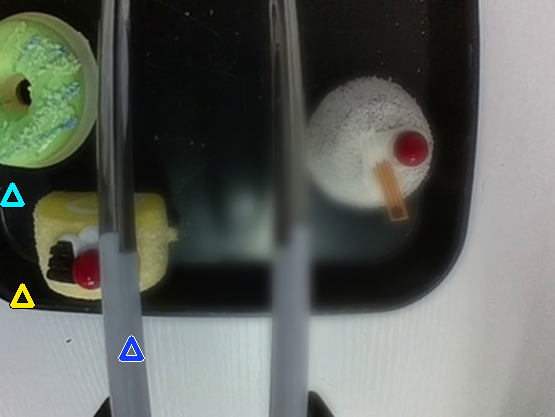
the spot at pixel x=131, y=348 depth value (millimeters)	76
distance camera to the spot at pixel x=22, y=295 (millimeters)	196
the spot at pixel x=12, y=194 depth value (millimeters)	202
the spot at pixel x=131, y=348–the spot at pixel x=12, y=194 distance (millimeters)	167
